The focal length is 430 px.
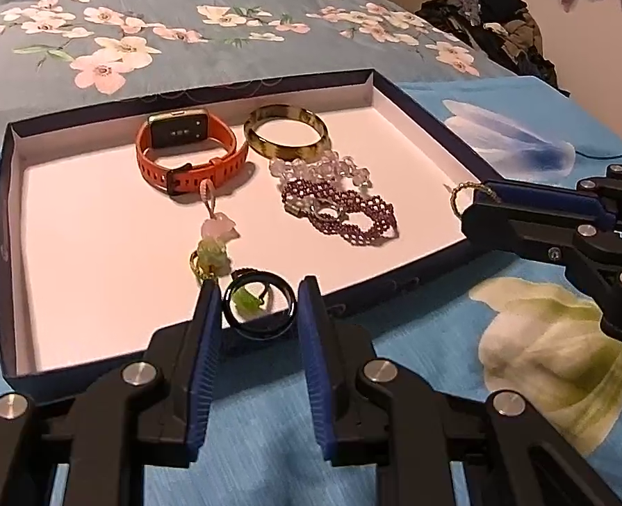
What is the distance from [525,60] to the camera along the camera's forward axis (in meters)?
1.36

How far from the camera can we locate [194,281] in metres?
0.21

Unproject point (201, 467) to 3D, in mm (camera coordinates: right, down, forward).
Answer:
(-40, 88, 154)

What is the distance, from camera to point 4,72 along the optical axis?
1.253 ft

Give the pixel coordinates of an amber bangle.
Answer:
(286, 139)

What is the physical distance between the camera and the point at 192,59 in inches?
19.79

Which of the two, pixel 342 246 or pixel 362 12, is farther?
pixel 362 12

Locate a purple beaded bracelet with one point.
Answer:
(345, 214)

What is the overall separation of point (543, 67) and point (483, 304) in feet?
5.22

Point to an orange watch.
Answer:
(183, 159)

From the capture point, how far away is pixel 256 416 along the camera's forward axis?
0.17m

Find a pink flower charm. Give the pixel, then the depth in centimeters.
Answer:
(217, 227), 22.7 centimeters

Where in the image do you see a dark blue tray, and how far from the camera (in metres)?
[3, 261], 0.163 metres

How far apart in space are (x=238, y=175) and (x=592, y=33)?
165.0cm

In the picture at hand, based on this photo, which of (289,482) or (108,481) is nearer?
(108,481)

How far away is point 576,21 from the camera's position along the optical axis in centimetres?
124.3

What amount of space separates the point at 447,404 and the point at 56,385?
139mm

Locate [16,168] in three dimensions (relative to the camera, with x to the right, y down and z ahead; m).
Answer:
(-0.188, -0.048, 0.223)

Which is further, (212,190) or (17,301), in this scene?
(212,190)

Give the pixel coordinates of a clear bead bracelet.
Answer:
(320,170)

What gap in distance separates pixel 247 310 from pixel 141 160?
118mm

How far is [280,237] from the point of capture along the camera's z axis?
0.793 ft

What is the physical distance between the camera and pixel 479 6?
4.561 ft
